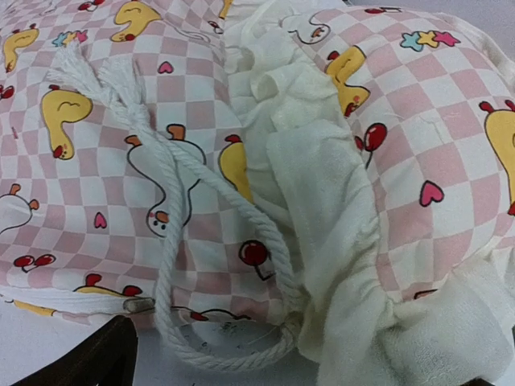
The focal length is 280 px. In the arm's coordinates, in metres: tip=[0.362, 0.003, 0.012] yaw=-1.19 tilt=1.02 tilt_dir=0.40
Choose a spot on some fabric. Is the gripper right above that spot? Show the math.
Fabric: at (365, 264)
Spot straight below the gripper: (251, 336)
Offset right in the picture ≈ 0.040 m
Offset up in the picture ≈ 0.019 m
Picture right, in the arm's axes = (cos(yaw), sin(yaw)) = (cos(-1.19), sin(-1.19)) = (0.372, -0.928)
Picture up, in the arm's axes = (-sin(yaw), cos(yaw)) = (0.928, 0.372)
Move = offset right * picture right + offset up * picture up = 0.040 * (0.372, -0.928) + 0.019 * (0.928, 0.372) = (0.033, -0.030) m
Goal = tip + move = (0.362, 0.003) + (0.033, -0.030) = (0.395, -0.027) m
Length of the move = sqrt(0.033^2 + (-0.030)^2) = 0.045 m
Lined up (within 0.02 m)? 0.045 >= 0.02, so no
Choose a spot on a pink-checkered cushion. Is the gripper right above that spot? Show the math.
Pink-checkered cushion: at (83, 200)
Spot straight below the gripper: (251, 336)
Offset right in the picture ≈ -0.092 m
Offset up in the picture ≈ 0.065 m
Picture right, in the arm's axes = (cos(yaw), sin(yaw)) = (cos(-1.19), sin(-1.19)) = (0.372, -0.928)
Picture up, in the arm's axes = (-sin(yaw), cos(yaw)) = (0.928, 0.372)
Move = offset right * picture right + offset up * picture up = -0.092 * (0.372, -0.928) + 0.065 * (0.928, 0.372) = (0.026, 0.110) m
Goal = tip + move = (0.362, 0.003) + (0.026, 0.110) = (0.388, 0.113) m
Length of the move = sqrt(0.026^2 + 0.110^2) = 0.113 m
Lined up (within 0.02 m)? 0.113 >= 0.02, so no
